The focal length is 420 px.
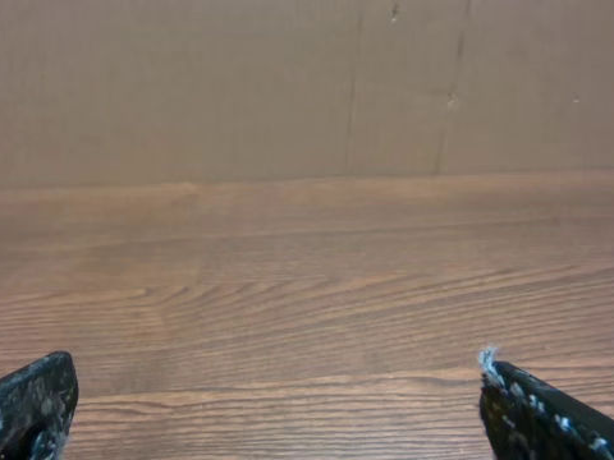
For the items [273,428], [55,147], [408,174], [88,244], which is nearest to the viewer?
[273,428]

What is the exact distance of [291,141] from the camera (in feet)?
1.97

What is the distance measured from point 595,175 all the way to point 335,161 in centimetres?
40.6

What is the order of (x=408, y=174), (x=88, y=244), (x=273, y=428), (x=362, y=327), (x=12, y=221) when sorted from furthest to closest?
(x=408, y=174) > (x=12, y=221) > (x=88, y=244) > (x=362, y=327) > (x=273, y=428)

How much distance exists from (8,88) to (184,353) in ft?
1.46

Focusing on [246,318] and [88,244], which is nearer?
[246,318]

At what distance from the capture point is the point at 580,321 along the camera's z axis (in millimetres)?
369

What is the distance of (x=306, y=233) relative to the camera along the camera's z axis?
0.48 meters

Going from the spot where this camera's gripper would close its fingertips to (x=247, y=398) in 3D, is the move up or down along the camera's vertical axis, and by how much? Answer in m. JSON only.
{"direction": "down", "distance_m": 0.083}

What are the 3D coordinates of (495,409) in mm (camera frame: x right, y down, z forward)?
(41, 40, 93)

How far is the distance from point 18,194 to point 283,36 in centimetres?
42.1

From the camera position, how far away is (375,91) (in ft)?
1.92

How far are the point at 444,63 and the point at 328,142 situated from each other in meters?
0.19

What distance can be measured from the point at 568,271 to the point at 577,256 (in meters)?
0.04

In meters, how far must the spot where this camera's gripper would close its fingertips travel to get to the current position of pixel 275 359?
0.23

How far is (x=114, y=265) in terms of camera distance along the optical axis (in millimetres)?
416

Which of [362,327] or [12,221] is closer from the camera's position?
[362,327]

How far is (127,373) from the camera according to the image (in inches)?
11.79

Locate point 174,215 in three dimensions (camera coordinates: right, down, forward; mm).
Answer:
(-166, -19, 514)

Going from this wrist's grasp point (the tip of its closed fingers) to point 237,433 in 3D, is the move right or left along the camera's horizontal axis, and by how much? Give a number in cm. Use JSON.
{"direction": "left", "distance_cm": 3.9}

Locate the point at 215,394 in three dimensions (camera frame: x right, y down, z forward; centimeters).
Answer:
(-6.4, 11.5, 28.8)

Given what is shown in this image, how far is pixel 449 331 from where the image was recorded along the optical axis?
35.1 centimetres

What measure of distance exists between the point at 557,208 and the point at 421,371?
368mm

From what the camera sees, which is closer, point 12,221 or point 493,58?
point 12,221

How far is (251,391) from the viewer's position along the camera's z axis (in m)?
0.29

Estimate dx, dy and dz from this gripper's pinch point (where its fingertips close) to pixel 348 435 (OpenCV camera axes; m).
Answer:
(0.032, 0.097, 0.171)

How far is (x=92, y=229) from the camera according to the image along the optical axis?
477 millimetres
